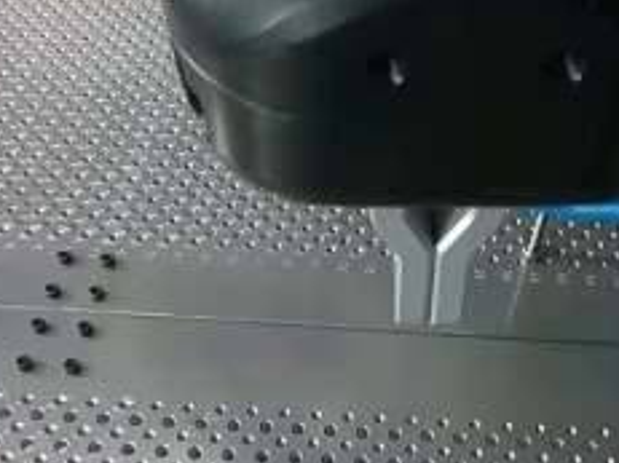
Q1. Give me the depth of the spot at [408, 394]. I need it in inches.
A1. It's roughly 20.3 in from the lens.

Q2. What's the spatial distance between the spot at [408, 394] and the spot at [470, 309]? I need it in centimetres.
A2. Close to 8.5 cm.

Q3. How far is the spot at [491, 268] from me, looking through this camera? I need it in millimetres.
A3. Estimated at 585 mm.

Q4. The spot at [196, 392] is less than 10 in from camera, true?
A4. no

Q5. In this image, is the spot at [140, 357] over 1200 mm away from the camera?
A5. no

